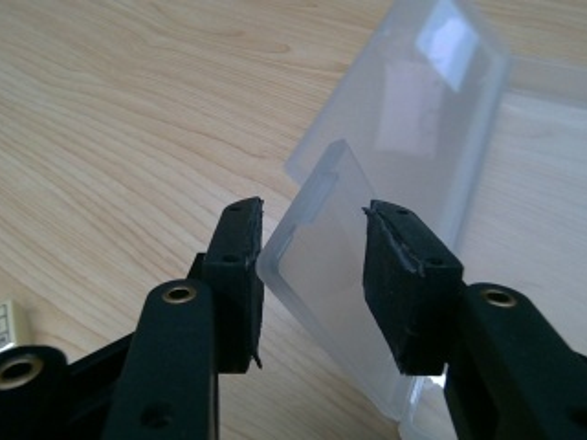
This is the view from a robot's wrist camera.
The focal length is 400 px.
The spot at [547, 173] lies at roughly 7.9 inches from the camera.
The spot at [483, 125] and the spot at [79, 307] sit about 8.7 inches from each other.
From the camera's viewpoint, the closer of the spot at [483, 125] and the spot at [228, 266] is the spot at [228, 266].
The camera depth at the spot at [4, 292] is 6.6 inches.
In the real scene, the spot at [4, 292] and the spot at [439, 222] are separated by 7.7 inches, point to point.
